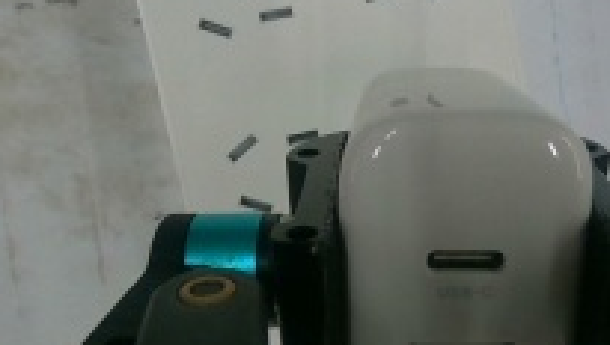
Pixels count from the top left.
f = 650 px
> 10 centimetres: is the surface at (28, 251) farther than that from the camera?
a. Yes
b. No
a.
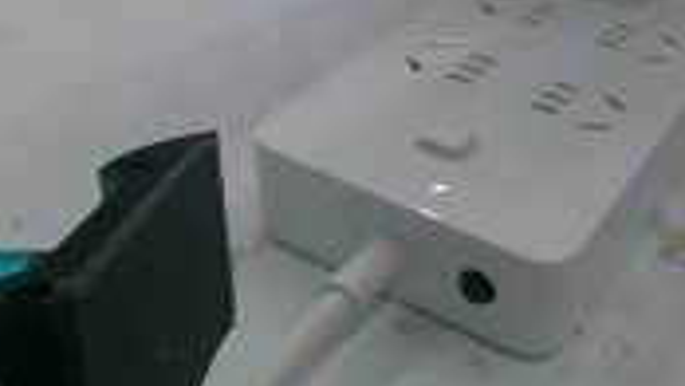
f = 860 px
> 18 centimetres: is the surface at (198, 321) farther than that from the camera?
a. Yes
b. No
b.
